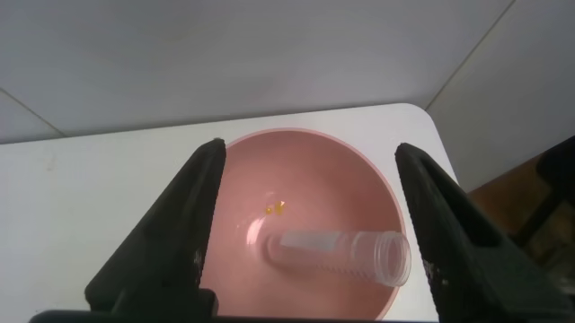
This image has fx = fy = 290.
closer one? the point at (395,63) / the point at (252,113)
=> The point at (395,63) is closer.
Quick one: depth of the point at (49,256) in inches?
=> Around 9.6 inches.
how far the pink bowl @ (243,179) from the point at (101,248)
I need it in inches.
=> Straight line: 5.5 inches.
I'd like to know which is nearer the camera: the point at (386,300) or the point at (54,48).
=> The point at (386,300) is in front.
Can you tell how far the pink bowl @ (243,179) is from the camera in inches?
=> 9.3 inches from the camera.
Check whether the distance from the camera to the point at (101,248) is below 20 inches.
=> Yes.
